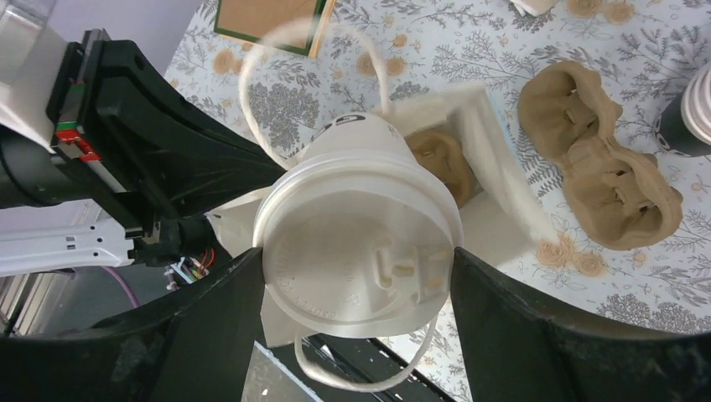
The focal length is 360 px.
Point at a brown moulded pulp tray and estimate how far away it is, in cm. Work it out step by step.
Location: (623, 200)
Endpoints: (538, 74), (653, 243)
Apparent size = √((653 - 538)² + (243 - 74)²) = 204 px
Physical size ≈ 21.5 cm
Depth = focal length × physical size / apparent size = 360 × 21.5 / 204 = 37.9 cm
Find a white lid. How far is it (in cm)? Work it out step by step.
Location: (359, 224)
Endpoints: (254, 244), (460, 244)
Apparent size = 460 - 254 = 206 px
Physical size ≈ 7.9 cm
Depth = focal length × physical size / apparent size = 360 × 7.9 / 206 = 13.8 cm
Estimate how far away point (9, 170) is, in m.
0.178
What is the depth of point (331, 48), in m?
0.574
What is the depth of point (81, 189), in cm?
18.0
